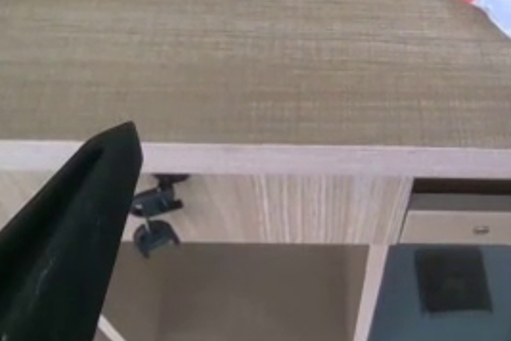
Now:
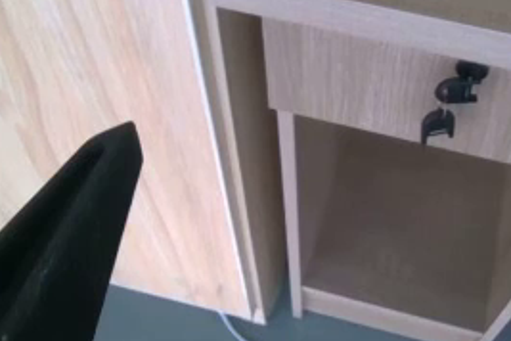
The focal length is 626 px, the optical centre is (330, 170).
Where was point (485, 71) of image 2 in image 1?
[183, 171]
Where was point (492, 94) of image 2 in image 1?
[207, 190]
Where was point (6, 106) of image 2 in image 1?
out of view
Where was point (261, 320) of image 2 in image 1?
out of view
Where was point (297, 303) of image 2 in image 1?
out of view
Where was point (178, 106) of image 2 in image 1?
out of view
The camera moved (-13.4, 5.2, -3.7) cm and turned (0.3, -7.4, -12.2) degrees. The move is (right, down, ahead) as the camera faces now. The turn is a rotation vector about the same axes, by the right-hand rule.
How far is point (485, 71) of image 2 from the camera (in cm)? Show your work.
Match in image 1: (183, 171)
Lens distortion: small
Corrected for the turn = (183, 171) rotated by (-0.3, 7.4, 12.2) degrees = (268, 152)
Disparity in x = 268 − 485 = -217 px
Pixels from centre = 268 − 330 = -62 px
Depth = (focal length × move right − pixels from centre × move ahead) / disparity = (626 × (-13.4) − (-62) × (-3.7)) / (-217) = (-8388.4 − 229.4) / (-217) = -8617.8 / (-217) = 39.7 cm
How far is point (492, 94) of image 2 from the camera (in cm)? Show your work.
Match in image 1: (207, 190)
Lens distortion: small
Corrected for the turn = (207, 190) rotated by (-0.3, 7.4, 12.2) degrees = (287, 175)
Disparity in x = 287 − 492 = -205 px
Pixels from centre = 287 − 330 = -43 px
Depth = (focal length × move right − pixels from centre × move ahead) / disparity = (626 × (-13.4) − (-43) × (-3.7)) / (-205) = (-8388.4 − 159.1) / (-205) = -8547.5 / (-205) = 41.7 cm
